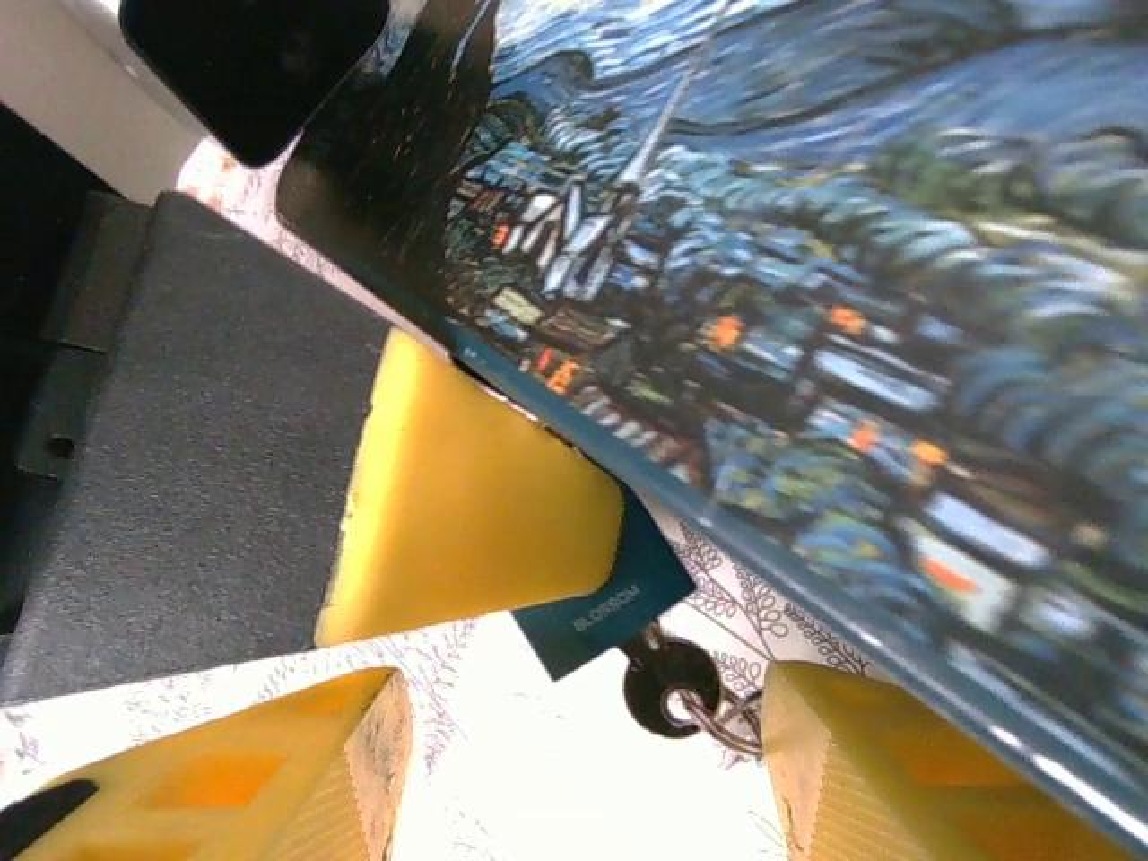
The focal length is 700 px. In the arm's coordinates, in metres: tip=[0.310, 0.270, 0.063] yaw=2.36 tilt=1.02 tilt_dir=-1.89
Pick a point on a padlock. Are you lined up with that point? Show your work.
Padlock: pixel (648, 695)
Where the gripper would land if lowered straight down: (741, 708)
Error right in the image ~ -0.020 m
Error up in the image ~ 0.003 m
Image right, in the arm's axes = (cos(yaw), sin(yaw)) = (cos(2.36), sin(2.36)) = (-0.710, 0.704)
Image up, in the arm's axes = (-sin(yaw), cos(yaw)) = (-0.704, -0.710)
Move = error right * image right + error up * image up = -0.020 * (-0.710, 0.704) + 0.003 * (-0.704, -0.710) = (0.012, -0.016) m
Goal = tip + move = (0.310, 0.270) + (0.012, -0.016) = (0.322, 0.254) m
Distance to move = sqrt(0.012**2 + (-0.016)**2) = 0.02000 m
Lined up (within 0.02 m)? 0.02000 >= 0.02, so no
